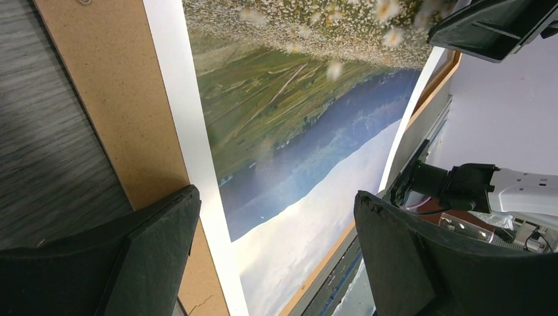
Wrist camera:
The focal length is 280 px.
Question: Which is nearer to the camera, would you say: the point at [514, 63] or the point at [455, 239]?
Answer: the point at [455, 239]

Question: Which is nearer to the camera, would you say: the point at [258, 265] or the point at [346, 206]?
Answer: the point at [258, 265]

Question: Which is nearer to the camera, would you say: the point at [164, 128] or the point at [411, 35]?
Answer: the point at [164, 128]

Question: What depth would a depth sensor at the camera report for the point at [383, 185]? A rough figure will do.
Answer: 44 cm

